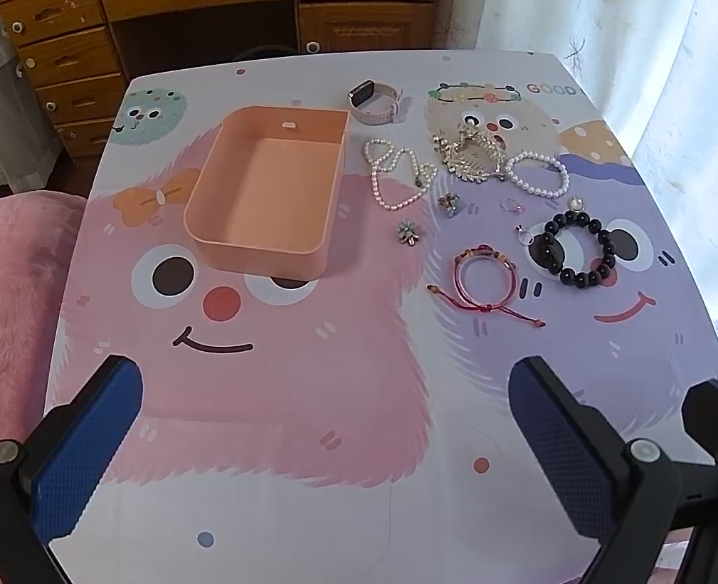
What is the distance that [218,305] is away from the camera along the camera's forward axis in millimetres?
375

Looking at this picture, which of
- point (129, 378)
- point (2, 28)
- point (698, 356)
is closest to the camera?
point (129, 378)

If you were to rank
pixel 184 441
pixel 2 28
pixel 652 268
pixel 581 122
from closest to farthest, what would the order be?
pixel 184 441 → pixel 652 268 → pixel 581 122 → pixel 2 28

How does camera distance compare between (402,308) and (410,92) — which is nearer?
(402,308)

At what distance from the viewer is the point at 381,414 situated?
33.8cm

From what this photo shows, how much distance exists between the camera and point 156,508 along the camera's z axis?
0.29 m

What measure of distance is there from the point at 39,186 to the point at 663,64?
1.67 meters

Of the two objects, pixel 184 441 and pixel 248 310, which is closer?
pixel 184 441

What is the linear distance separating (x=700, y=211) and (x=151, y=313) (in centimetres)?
57.8

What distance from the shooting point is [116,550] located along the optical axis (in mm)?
270

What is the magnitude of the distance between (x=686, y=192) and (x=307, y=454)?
1.563ft

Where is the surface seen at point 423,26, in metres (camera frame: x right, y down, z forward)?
(0.169, -0.645, 0.937)

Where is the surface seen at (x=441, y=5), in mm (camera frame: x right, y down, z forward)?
(214, -684, 892)

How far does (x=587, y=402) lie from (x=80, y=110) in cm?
142.2

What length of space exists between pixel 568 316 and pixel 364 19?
881mm

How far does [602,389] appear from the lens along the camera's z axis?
34.6 centimetres

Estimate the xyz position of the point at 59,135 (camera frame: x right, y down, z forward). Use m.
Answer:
(-0.983, -0.480, 1.131)

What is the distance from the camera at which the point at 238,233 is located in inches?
16.09

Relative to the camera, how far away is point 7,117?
0.96 metres

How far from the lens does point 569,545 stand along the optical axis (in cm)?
28.5

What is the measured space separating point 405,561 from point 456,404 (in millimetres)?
133

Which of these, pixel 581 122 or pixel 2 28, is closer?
pixel 581 122

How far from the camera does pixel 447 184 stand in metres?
0.45
